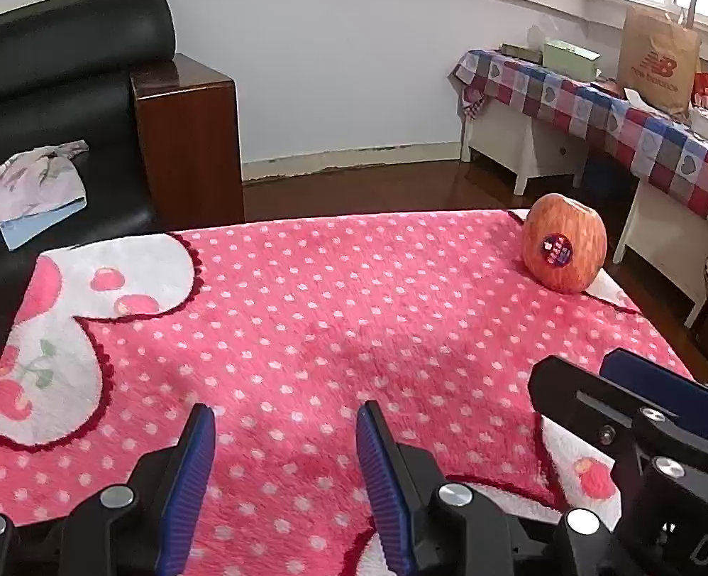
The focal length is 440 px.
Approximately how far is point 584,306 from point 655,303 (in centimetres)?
116.2

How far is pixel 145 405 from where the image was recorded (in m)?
0.229

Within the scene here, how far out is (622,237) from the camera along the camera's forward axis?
4.273 feet

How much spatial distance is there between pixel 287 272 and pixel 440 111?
5.605 feet

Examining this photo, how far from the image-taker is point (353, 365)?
0.887ft

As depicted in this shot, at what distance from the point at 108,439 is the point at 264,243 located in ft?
0.668

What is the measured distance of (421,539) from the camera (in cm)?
7.2

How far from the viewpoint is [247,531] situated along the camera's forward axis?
0.179m

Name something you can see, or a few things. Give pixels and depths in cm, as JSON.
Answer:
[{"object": "black armchair", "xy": [36, 121], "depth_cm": 88.0}, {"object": "white wall", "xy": [348, 57], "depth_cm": 148.7}, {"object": "checked-cloth side table", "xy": [604, 114], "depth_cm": 118.6}]

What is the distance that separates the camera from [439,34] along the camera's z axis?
5.151 ft

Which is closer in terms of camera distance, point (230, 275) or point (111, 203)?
point (230, 275)

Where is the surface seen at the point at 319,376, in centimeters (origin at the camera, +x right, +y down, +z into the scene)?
(-2.0, 5.4, 26.1)

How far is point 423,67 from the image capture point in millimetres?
1640

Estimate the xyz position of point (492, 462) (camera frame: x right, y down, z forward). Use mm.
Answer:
(79, 94, 221)

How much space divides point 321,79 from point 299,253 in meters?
1.364

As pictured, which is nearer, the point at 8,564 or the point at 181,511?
the point at 8,564

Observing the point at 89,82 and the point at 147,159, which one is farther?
the point at 89,82

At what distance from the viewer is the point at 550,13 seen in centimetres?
169.0
